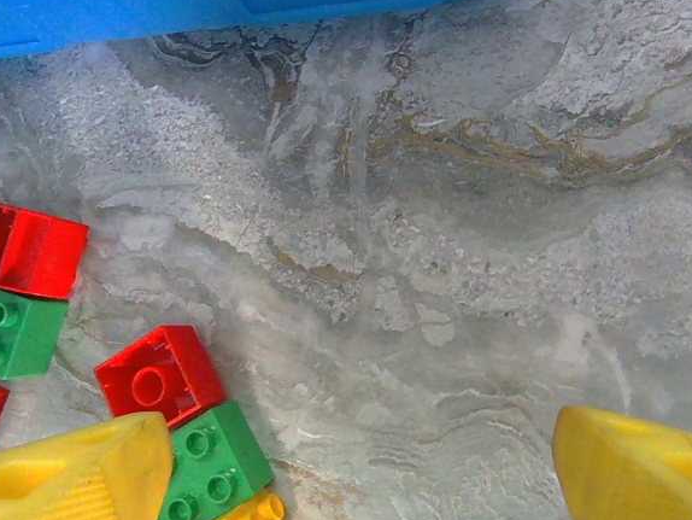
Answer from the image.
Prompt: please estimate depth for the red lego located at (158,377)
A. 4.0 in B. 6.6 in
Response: B

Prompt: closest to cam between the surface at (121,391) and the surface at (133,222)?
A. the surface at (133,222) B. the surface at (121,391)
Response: B

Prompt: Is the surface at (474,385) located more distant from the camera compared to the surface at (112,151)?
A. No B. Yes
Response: A

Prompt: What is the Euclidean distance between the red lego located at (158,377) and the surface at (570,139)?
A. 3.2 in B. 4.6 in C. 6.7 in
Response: C

